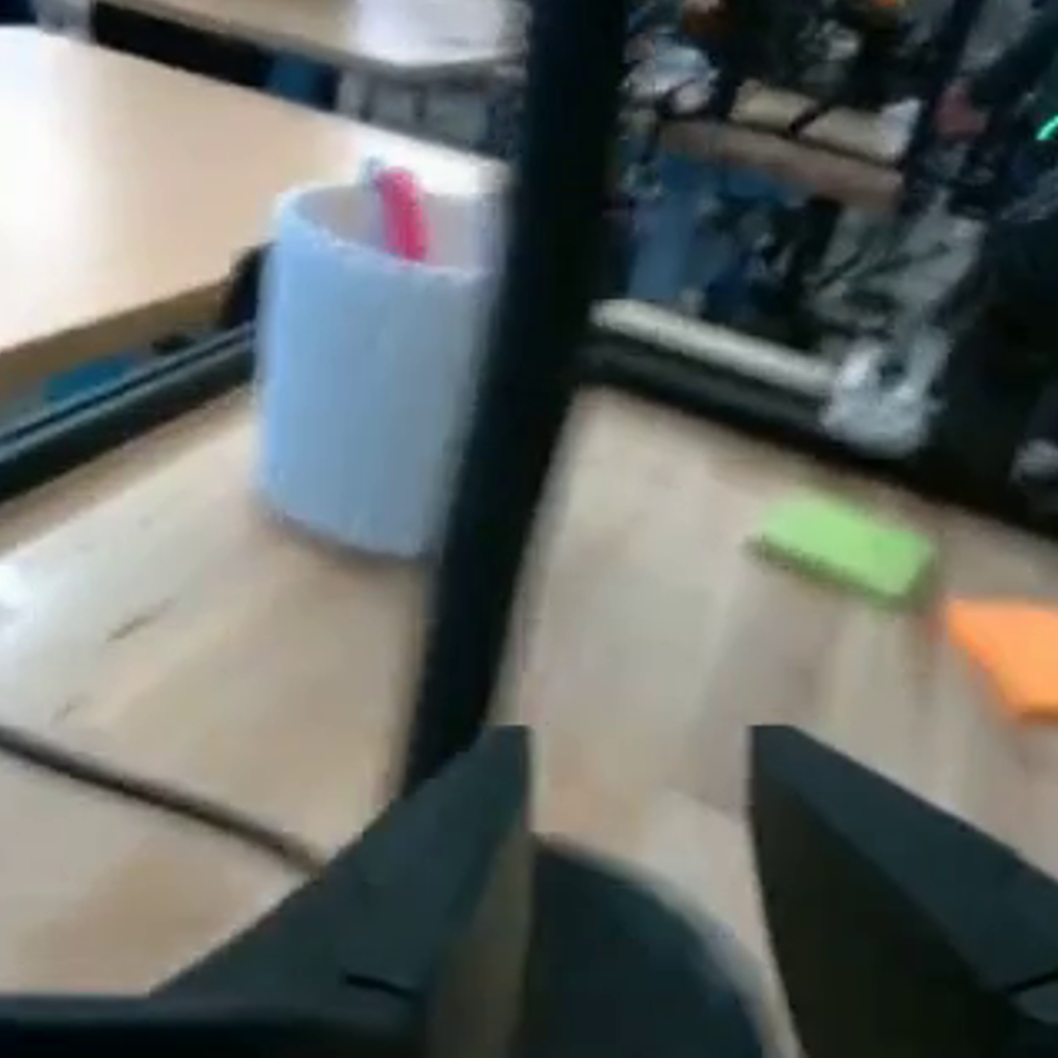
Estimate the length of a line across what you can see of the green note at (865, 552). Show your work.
Physical size ≈ 7.7 cm
Endpoints: (771, 516), (923, 574)
Size in the image = √((923 − 771)² + (574 − 516)²) = 163 px
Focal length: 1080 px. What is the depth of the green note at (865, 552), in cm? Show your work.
Depth = focal length × physical size / size in the image = 1080 × 7.7 / 163 = 51.0 cm
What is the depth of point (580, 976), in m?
0.274
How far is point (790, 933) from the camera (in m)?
0.092
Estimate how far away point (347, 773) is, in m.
0.327
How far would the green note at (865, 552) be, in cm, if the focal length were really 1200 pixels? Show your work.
Depth = focal length × physical size / size in the image = 1200 × 7.7 / 163 = 56.7 cm
